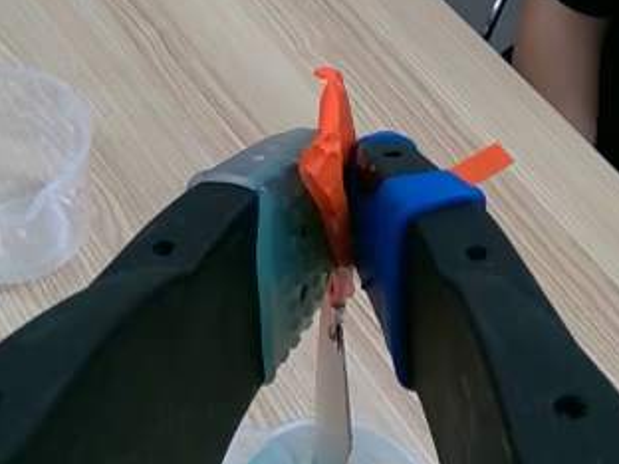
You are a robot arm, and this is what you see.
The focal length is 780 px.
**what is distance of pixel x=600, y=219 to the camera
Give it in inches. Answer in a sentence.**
The range from the camera to pixel x=600, y=219 is 20.4 inches.

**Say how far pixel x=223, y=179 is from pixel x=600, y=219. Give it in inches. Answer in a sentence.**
From pixel x=223, y=179 to pixel x=600, y=219 it is 18.2 inches.

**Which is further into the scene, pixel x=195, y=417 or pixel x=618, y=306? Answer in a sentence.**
From the camera's viewpoint, the farther of pixel x=195, y=417 and pixel x=618, y=306 is pixel x=618, y=306.

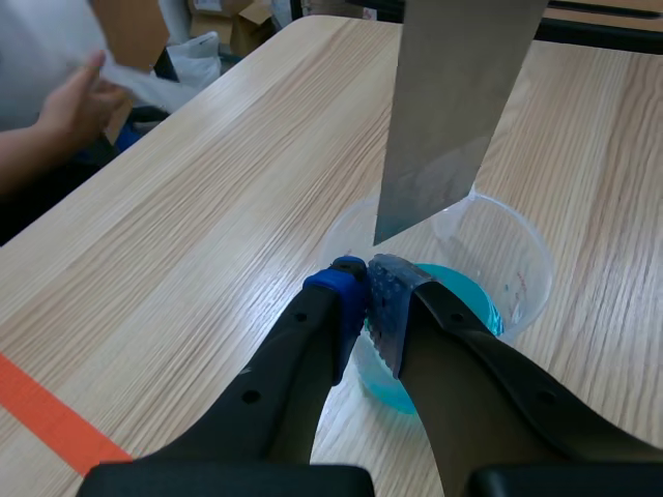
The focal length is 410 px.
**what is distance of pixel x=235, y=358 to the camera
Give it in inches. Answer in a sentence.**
The range from the camera to pixel x=235, y=358 is 9.7 inches.

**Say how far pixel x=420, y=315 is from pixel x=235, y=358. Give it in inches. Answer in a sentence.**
From pixel x=420, y=315 to pixel x=235, y=358 it is 6.9 inches.

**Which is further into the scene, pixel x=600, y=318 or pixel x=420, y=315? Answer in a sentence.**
From the camera's viewpoint, the farther of pixel x=600, y=318 and pixel x=420, y=315 is pixel x=600, y=318.

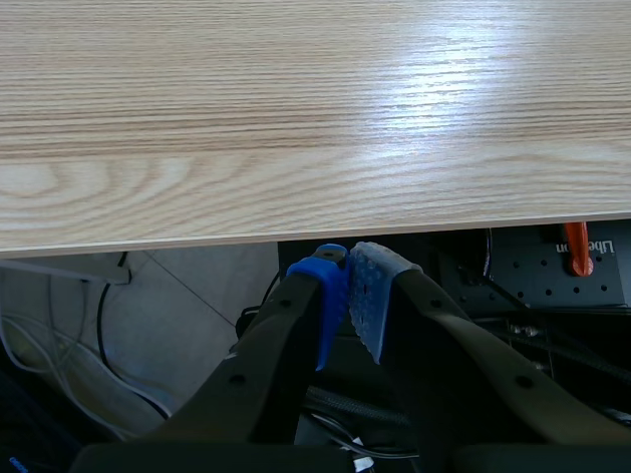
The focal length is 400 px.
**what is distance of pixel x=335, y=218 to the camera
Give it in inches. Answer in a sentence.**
The range from the camera to pixel x=335, y=218 is 6.4 inches.

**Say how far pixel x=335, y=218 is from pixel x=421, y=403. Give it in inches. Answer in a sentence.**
From pixel x=335, y=218 to pixel x=421, y=403 it is 3.5 inches.

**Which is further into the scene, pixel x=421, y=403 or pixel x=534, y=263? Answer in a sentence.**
From the camera's viewpoint, the farther of pixel x=421, y=403 and pixel x=534, y=263 is pixel x=534, y=263.

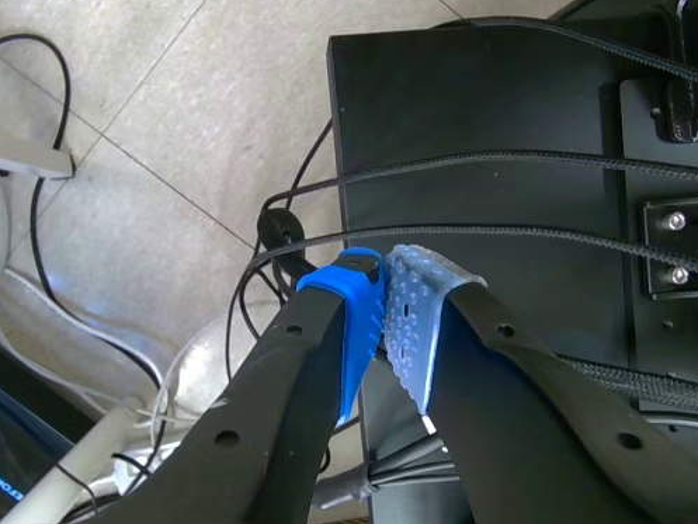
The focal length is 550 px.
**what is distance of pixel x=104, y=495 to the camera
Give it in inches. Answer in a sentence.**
The range from the camera to pixel x=104, y=495 is 30.9 inches.

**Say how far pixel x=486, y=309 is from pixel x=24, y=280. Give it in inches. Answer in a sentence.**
From pixel x=486, y=309 to pixel x=24, y=280 it is 33.0 inches.

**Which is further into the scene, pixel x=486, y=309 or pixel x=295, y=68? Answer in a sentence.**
From the camera's viewpoint, the farther of pixel x=486, y=309 and pixel x=295, y=68 is pixel x=295, y=68.

